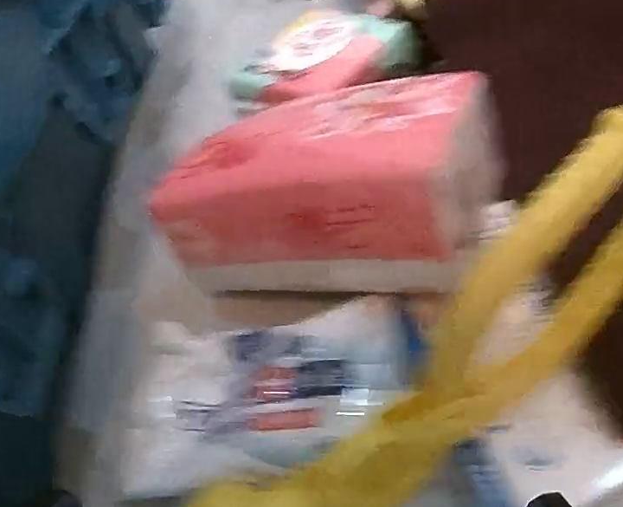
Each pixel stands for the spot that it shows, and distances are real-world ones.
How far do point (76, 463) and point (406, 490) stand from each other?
14.9cm

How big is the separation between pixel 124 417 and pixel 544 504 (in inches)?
6.95

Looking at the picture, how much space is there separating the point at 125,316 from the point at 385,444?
0.16m

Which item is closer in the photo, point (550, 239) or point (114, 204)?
point (550, 239)

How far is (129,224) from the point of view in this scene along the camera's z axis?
288 millimetres

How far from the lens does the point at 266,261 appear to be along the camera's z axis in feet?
0.64

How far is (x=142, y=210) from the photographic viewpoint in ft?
0.96

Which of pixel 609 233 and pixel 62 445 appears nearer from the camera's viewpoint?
pixel 609 233

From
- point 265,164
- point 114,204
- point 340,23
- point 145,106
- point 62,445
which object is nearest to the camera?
point 265,164

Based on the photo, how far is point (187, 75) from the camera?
38.6cm

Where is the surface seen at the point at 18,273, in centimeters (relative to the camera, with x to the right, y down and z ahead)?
(-8.8, 0.3, 14.3)

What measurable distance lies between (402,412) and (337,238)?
0.210 feet

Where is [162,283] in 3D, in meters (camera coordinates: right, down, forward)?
(-0.072, 0.014, 0.250)

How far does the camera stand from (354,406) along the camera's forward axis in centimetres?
16.6

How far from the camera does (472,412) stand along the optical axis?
0.13 metres

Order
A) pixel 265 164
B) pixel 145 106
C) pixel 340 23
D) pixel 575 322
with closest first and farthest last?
pixel 575 322 → pixel 265 164 → pixel 340 23 → pixel 145 106

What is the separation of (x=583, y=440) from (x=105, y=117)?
216 mm

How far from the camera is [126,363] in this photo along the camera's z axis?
227mm

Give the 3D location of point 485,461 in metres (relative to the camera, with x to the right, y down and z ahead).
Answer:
(0.052, 0.060, 0.143)

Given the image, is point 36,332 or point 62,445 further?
point 62,445

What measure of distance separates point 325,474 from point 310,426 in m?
0.04

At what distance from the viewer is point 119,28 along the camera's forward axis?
25.4 cm

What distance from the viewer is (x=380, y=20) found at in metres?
0.27
